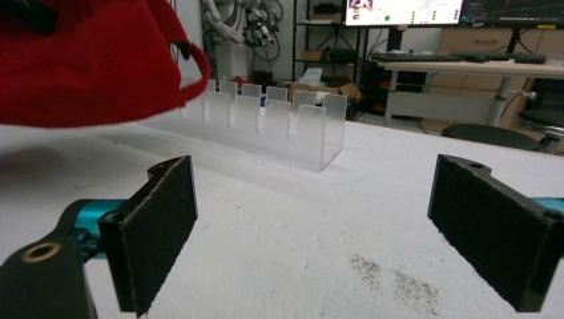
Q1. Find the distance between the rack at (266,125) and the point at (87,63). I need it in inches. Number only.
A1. 6.5

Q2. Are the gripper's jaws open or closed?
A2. The jaws are wide open.

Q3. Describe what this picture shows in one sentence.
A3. A gripper's two dark jaws are over a white table with a clear slotted plastic holder and a red fabric item on it, with a robot arm, shelves and desks with monitors in the background.

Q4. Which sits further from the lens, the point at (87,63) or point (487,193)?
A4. point at (87,63)

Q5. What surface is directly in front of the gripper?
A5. A white tabletop with dark smudges

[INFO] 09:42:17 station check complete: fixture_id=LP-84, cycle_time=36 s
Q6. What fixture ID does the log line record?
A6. LP-84

